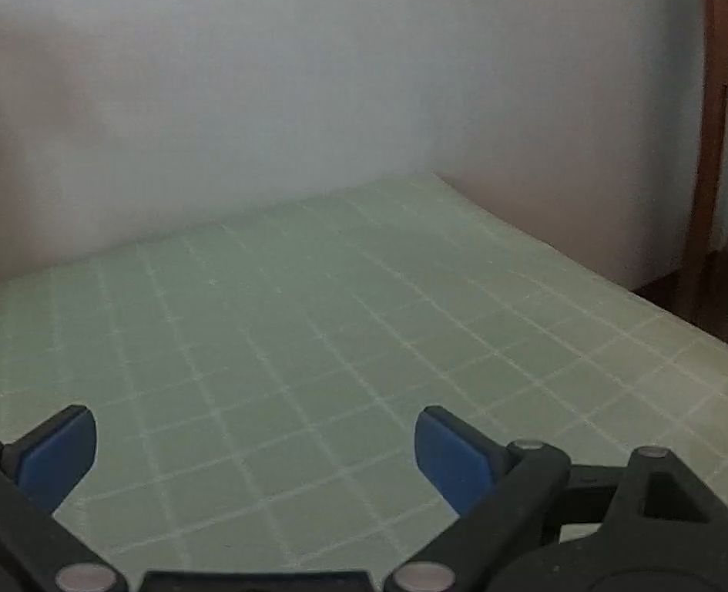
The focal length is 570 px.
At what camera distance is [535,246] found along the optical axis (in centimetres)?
44.2

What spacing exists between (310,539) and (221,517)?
3.8cm

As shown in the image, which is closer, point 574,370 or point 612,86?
point 574,370

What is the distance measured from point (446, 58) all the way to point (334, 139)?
14.8 centimetres

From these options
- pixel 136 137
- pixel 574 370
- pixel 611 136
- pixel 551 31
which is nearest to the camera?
pixel 574 370

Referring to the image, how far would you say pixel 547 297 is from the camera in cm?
35.7

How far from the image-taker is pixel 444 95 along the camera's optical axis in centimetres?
56.1

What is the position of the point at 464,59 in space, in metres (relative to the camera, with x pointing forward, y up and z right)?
(0.556, 0.241, 0.112)

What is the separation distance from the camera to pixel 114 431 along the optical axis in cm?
25.8

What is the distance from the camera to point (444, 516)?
0.696 feet

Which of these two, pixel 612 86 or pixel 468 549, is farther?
pixel 612 86

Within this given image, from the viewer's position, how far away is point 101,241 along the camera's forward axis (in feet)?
1.50

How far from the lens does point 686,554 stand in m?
0.06

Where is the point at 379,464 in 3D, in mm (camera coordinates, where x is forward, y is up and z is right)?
(240, -72, 8)

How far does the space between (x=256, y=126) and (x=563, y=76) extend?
38.4 cm

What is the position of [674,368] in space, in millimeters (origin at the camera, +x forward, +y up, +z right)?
(280, -39, 171)

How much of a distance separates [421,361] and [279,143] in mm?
280

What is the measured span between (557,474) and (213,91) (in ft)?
1.47

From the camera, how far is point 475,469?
0.10m

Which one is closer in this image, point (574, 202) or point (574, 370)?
point (574, 370)

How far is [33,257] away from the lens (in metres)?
0.43

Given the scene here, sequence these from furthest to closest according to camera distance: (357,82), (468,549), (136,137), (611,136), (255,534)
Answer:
(611,136)
(357,82)
(136,137)
(255,534)
(468,549)

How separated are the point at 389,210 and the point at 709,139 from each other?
1.486 feet
